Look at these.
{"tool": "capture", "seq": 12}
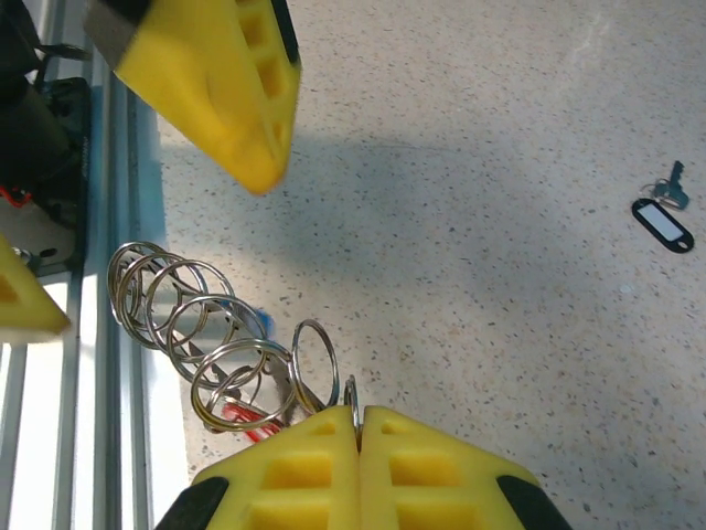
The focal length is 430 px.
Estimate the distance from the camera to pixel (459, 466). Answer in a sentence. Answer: It's about 0.067 meters away.
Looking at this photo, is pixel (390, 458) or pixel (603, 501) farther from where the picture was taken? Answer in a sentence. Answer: I think pixel (603, 501).
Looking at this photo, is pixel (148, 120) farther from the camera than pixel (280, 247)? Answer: yep
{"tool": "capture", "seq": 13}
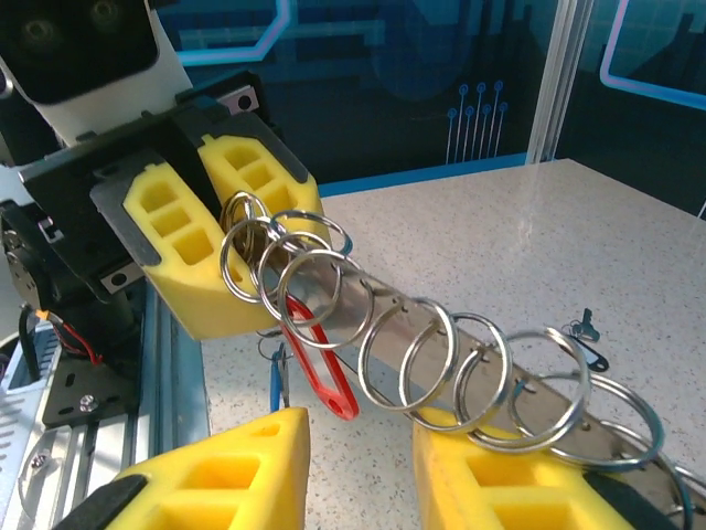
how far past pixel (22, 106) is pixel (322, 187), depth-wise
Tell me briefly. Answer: Around 0.518 meters, I think.
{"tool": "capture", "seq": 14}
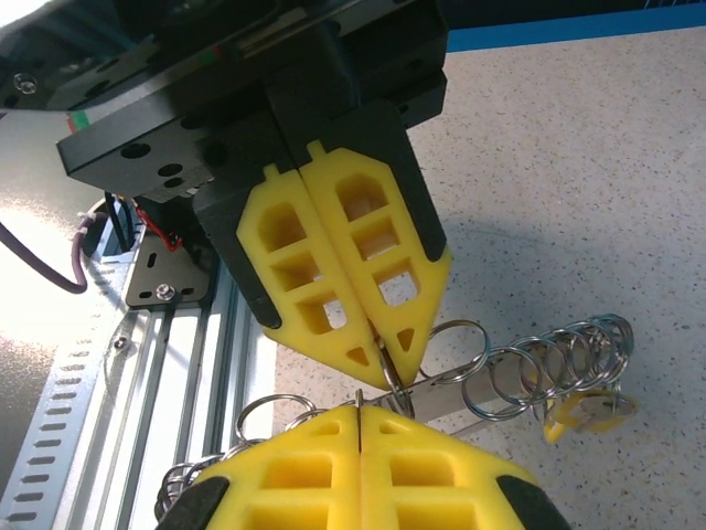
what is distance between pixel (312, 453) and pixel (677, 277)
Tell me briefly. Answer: Roughly 0.364 meters in a straight line.
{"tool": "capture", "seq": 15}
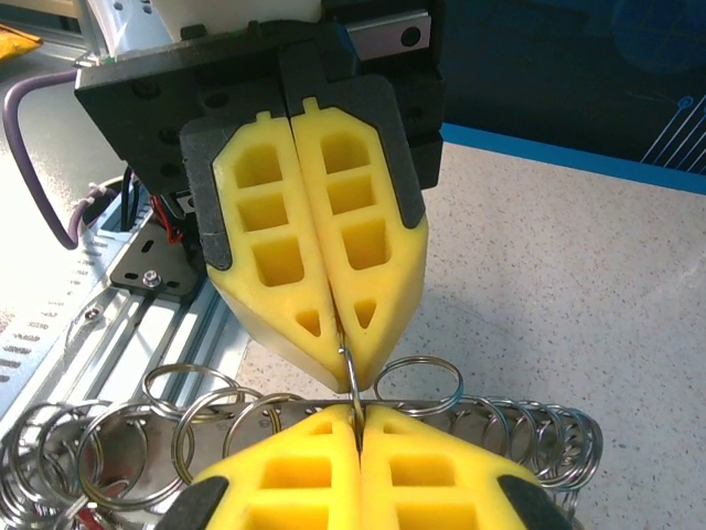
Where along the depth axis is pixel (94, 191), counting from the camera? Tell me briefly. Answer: About 0.417 meters from the camera.
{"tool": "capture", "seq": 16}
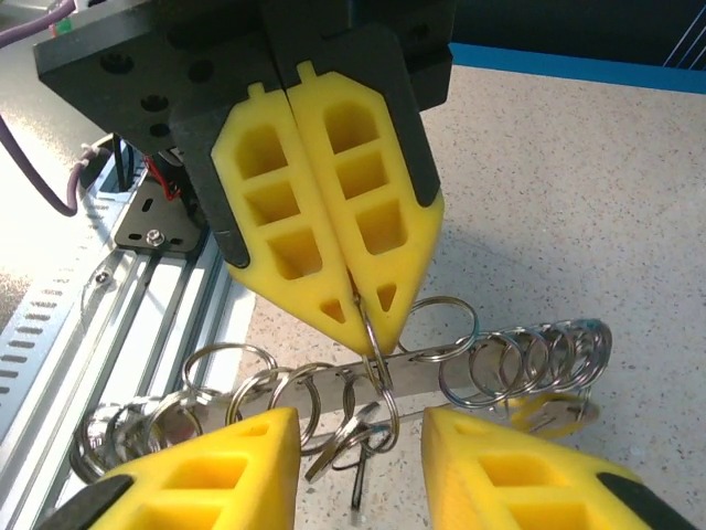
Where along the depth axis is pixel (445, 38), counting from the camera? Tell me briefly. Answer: Maybe 0.126 meters.
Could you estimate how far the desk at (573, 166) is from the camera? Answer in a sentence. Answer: The camera is 0.456 meters from the desk at (573, 166).
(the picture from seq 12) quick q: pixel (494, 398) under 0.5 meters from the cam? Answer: yep
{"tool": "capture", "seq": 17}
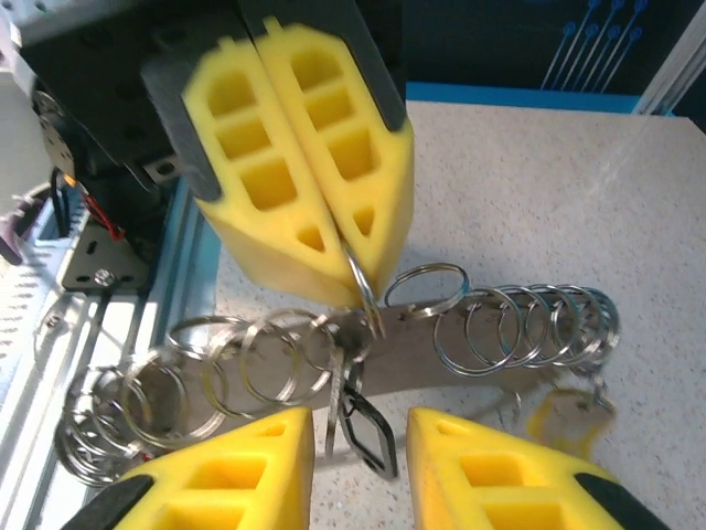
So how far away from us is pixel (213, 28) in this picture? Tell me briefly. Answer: Looks like 0.107 meters.
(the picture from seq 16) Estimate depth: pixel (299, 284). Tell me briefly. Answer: 0.095 meters from the camera.
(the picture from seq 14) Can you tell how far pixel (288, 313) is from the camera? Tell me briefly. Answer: Estimated at 0.106 meters.
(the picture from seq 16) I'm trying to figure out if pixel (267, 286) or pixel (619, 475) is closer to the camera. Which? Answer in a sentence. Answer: It looks like pixel (619, 475) is nearer.
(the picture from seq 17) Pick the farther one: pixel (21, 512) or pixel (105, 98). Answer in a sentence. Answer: Pixel (21, 512) is further away.
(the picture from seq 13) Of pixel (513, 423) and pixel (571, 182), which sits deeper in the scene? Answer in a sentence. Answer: I think pixel (571, 182).
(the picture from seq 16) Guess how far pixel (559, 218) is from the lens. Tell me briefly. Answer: Close to 0.412 meters.
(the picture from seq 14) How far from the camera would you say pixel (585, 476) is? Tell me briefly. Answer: 0.257 meters.
